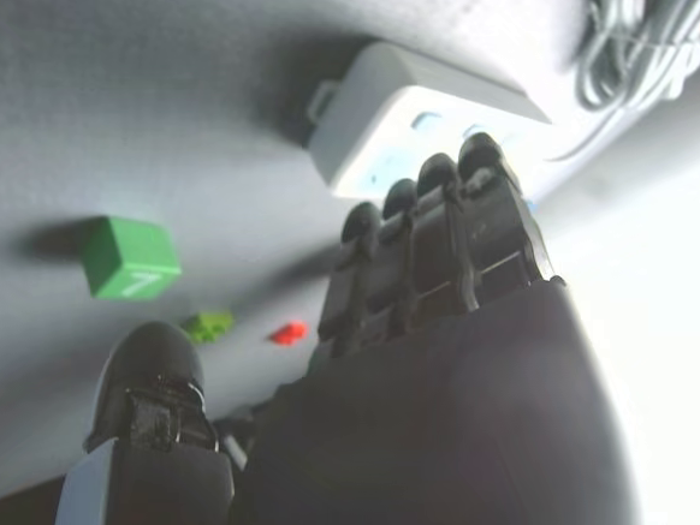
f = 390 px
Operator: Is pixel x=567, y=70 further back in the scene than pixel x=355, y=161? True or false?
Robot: true
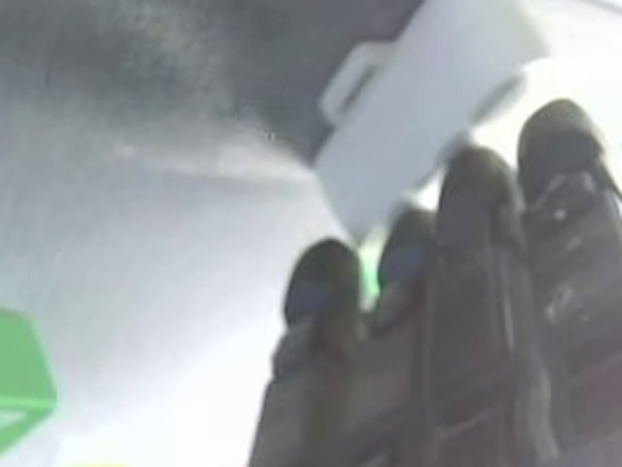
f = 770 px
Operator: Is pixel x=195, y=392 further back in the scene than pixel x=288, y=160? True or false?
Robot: true
